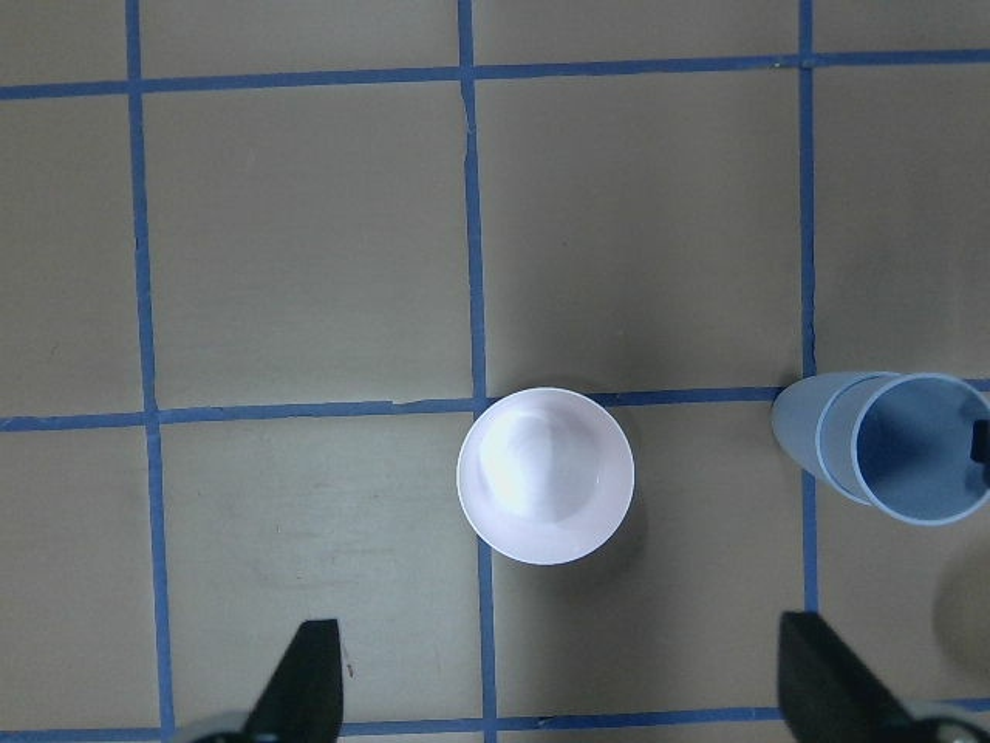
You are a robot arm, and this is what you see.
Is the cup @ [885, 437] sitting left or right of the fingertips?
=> right
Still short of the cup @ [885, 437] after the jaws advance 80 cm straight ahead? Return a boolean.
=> false
